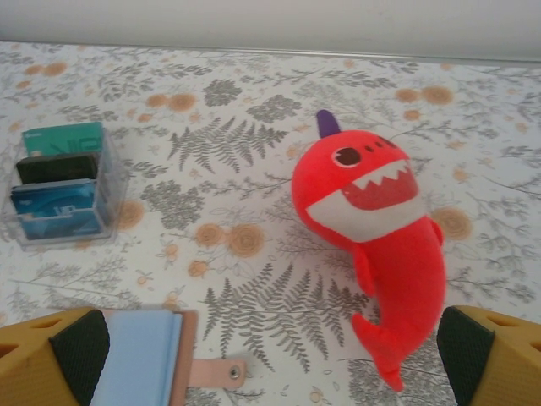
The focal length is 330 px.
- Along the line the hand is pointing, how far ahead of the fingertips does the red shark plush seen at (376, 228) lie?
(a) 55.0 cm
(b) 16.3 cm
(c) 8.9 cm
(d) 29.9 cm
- b
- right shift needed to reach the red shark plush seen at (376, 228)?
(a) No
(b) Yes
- b
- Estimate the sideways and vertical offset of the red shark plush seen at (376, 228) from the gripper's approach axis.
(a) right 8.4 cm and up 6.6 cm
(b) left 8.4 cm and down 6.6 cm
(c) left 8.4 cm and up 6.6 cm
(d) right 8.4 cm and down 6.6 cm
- d
